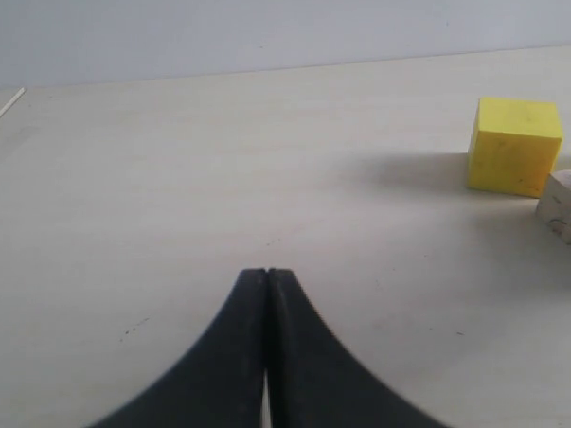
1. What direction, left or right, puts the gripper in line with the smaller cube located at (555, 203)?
right
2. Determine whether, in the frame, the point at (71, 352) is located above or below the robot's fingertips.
below
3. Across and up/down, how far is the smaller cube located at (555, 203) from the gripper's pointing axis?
right 21.6cm, down 6.9cm
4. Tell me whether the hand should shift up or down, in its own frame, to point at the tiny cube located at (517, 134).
down
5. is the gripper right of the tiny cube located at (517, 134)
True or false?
false
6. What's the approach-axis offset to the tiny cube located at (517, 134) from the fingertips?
25.6cm
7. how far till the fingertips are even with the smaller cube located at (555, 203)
22.5cm
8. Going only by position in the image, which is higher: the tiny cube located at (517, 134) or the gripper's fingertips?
the tiny cube located at (517, 134)
